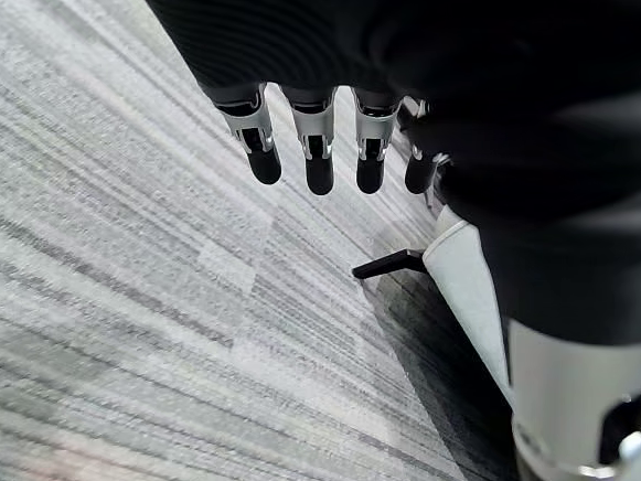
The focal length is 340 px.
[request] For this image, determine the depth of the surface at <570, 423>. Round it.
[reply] 0.07 metres
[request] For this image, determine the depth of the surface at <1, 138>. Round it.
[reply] 0.33 metres
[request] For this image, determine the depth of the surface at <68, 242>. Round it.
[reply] 0.33 metres
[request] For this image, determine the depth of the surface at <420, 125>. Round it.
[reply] 0.07 metres
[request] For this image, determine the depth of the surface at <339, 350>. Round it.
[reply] 0.55 metres
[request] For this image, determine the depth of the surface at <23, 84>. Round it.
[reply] 0.38 metres
